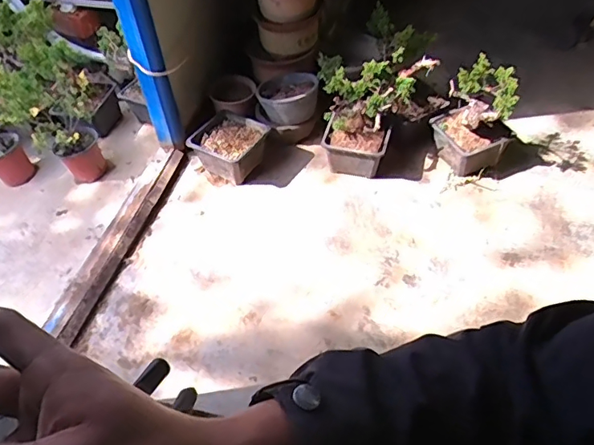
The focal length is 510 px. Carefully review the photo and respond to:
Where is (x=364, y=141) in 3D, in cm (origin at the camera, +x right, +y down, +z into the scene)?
(17.2, -20.8, 131.5)

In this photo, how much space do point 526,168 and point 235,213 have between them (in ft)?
2.63

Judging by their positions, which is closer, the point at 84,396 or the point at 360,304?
the point at 84,396

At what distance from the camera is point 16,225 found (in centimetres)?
139.8

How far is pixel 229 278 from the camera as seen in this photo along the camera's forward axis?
1190mm

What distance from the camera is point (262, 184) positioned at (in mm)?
1355

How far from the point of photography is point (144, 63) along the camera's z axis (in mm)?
1276

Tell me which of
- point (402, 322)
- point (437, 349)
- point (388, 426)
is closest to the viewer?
point (388, 426)

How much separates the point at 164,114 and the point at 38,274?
526 millimetres

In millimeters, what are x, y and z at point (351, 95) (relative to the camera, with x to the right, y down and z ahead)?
(138, -318, 1286)

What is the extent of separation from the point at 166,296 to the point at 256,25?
834mm

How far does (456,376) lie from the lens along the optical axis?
31.5 cm

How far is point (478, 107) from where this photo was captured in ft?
4.18

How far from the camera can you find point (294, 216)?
1.31m

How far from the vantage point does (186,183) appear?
1.41 meters

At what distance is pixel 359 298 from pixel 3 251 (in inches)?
37.01

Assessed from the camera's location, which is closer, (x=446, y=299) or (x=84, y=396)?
(x=84, y=396)

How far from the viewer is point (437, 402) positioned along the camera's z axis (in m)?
0.30

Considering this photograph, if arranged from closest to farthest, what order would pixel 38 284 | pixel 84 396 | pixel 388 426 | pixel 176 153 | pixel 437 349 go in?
pixel 84 396 → pixel 388 426 → pixel 437 349 → pixel 38 284 → pixel 176 153

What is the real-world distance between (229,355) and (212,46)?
912 mm

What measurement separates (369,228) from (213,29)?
2.452 feet

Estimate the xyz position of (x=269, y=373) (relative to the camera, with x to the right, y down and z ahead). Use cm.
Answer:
(-5.6, 30.3, 101.4)

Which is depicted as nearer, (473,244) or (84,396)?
(84,396)
